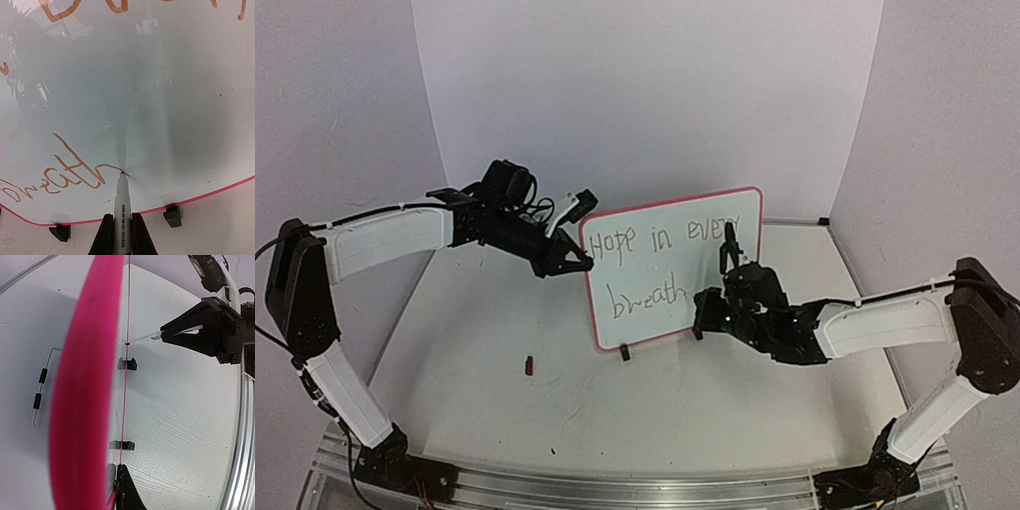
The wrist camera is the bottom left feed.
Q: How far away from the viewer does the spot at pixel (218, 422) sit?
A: The camera is 14.5in from the spot at pixel (218, 422).
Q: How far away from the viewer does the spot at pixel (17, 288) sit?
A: The camera is 15.2in from the spot at pixel (17, 288).
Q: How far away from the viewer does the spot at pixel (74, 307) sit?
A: The camera is 15.7in from the spot at pixel (74, 307).
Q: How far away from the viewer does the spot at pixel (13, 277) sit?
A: The camera is 15.9in from the spot at pixel (13, 277).
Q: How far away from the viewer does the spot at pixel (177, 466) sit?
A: The camera is 11.9in from the spot at pixel (177, 466).
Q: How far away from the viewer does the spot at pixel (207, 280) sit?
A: The camera is 7.0in from the spot at pixel (207, 280).
